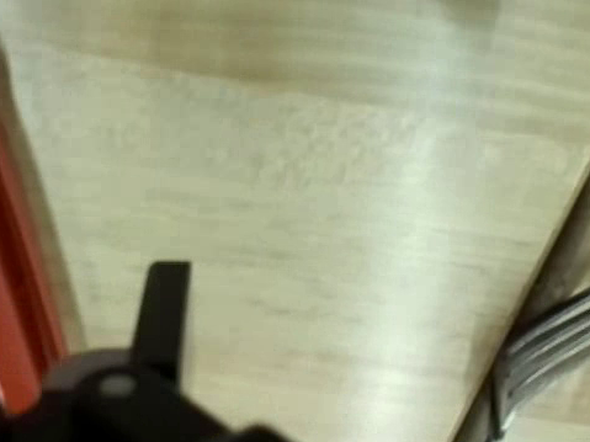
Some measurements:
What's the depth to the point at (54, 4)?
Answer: 19.4 centimeters
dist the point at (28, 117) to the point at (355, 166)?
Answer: 8.0 centimeters
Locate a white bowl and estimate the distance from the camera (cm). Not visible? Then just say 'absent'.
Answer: absent
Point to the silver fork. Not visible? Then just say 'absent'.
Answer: (574, 340)
